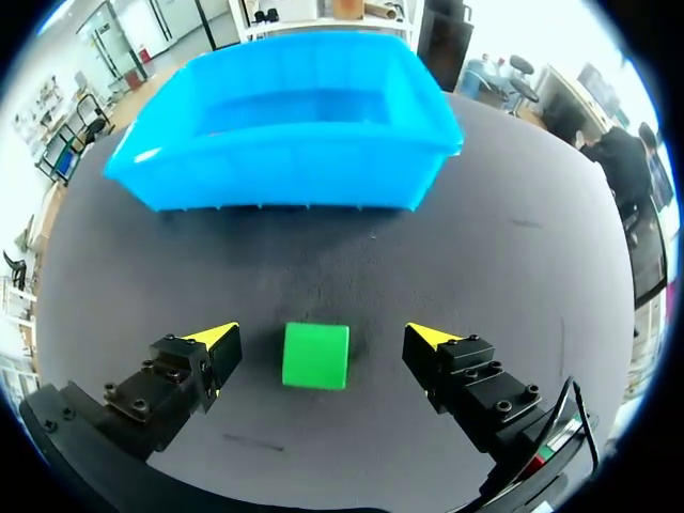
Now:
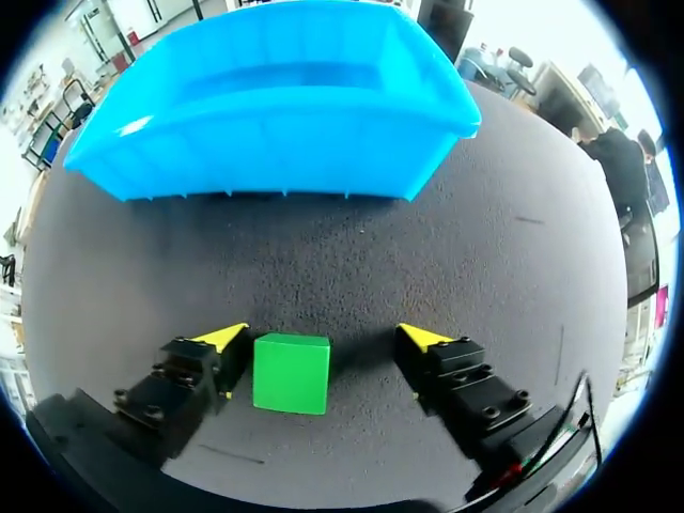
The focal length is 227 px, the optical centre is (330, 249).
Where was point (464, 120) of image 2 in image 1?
[450, 142]
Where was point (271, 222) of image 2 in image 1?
[296, 232]
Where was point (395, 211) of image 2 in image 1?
[402, 220]
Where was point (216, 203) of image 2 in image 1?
[245, 214]
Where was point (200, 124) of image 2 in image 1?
[239, 147]
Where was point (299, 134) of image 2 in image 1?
[321, 157]
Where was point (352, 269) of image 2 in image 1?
[366, 271]
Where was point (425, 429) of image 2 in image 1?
[435, 419]
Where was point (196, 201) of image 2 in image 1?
[227, 212]
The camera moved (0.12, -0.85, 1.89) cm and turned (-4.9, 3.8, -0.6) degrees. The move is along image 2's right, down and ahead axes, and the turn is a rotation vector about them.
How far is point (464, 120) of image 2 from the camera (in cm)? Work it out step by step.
In image 1: (450, 142)
Lens distortion: too large to triangulate
Depth ≈ 5.9 cm
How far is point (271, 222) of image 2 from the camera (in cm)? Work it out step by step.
In image 1: (296, 232)
Lens distortion: small
With the camera's turn undone = (296, 232) rotated by (4.9, -3.8, 0.6) degrees = (280, 212)
Parallax in y = 212 − 222 = -10 px
Pixels from centre = 212 − 249 = -37 px
Depth = (focal length × move down − pixels from centre × move ahead) / parallax = (227 × (-0.85) − (-37) × 1.89) / (-10) = (-192.95 − (-69.93)) / (-10) = -123.02 / (-10) = 12.3 cm
